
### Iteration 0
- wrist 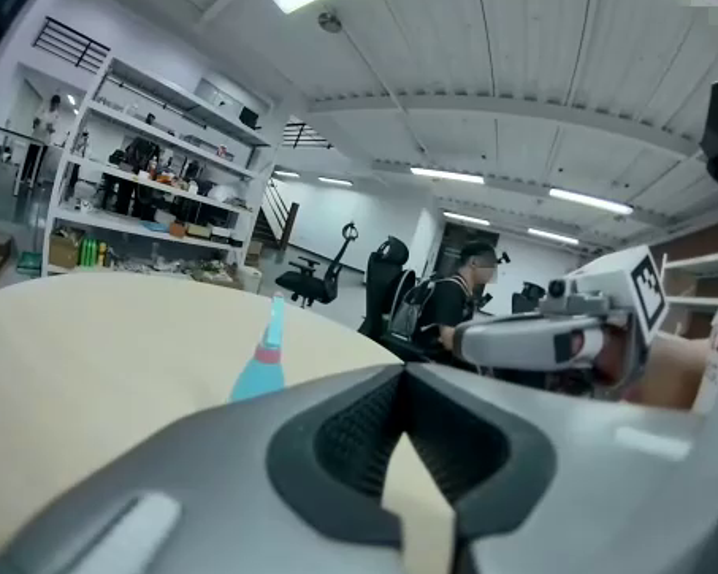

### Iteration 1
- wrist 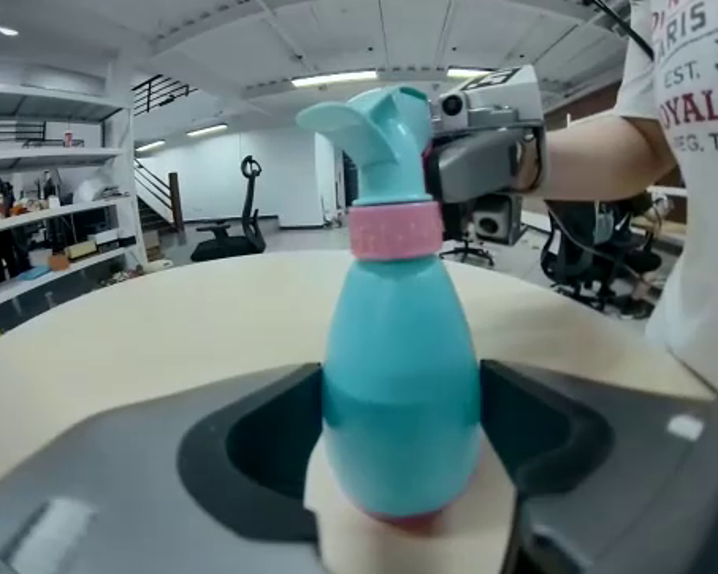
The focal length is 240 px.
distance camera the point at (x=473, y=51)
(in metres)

roughly 2.05 metres

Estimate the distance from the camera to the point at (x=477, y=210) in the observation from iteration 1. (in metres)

roughly 0.18 metres

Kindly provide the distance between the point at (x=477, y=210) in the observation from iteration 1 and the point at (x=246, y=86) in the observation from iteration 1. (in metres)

roughly 4.97 metres

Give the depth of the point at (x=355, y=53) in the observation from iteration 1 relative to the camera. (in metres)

roughly 2.37 metres

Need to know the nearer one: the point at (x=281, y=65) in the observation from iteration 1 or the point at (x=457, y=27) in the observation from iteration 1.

the point at (x=457, y=27) in the observation from iteration 1

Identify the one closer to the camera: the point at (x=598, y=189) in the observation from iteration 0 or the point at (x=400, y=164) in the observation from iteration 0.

the point at (x=598, y=189) in the observation from iteration 0

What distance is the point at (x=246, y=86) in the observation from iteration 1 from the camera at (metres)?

roughly 3.17 metres

